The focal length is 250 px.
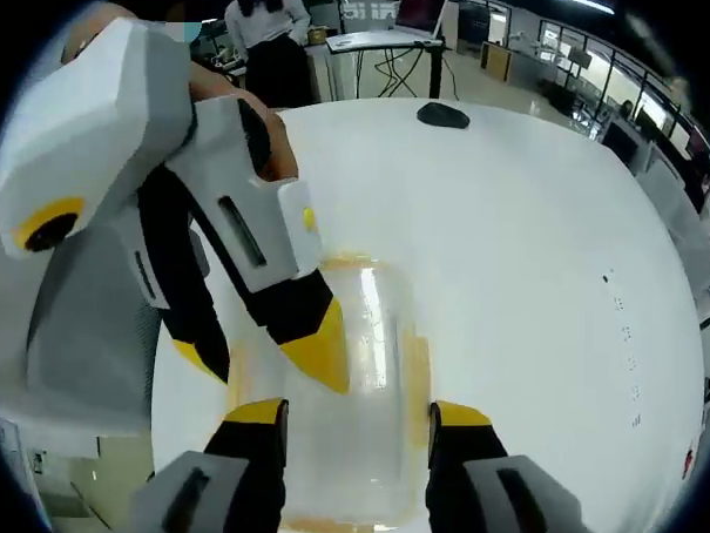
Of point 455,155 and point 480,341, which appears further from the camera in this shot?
point 455,155

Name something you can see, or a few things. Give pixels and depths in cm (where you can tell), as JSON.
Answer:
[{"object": "standing person", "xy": [265, 40]}, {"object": "small dark computer mouse", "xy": [444, 116], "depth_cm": 38.5}]

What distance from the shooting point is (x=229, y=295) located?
244 millimetres

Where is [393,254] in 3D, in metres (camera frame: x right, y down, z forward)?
(0.040, -0.013, 0.251)

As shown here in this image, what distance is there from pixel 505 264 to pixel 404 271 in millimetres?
116

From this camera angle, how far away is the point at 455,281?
230 millimetres

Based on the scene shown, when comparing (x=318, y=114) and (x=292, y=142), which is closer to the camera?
(x=292, y=142)

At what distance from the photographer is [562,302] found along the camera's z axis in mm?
205

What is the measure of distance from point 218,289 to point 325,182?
7.59 inches

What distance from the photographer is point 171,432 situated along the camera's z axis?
0.536ft

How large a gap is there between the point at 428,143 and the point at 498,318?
296mm

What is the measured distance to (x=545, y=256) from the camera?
236 mm

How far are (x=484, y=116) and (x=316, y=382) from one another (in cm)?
59.4

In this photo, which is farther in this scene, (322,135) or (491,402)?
(322,135)

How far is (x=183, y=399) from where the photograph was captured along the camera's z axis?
0.604ft

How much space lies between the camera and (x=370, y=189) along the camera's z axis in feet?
0.998

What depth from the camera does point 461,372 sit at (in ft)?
0.607

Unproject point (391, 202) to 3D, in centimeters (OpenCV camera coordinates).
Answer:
(4.4, -7.8, 29.0)
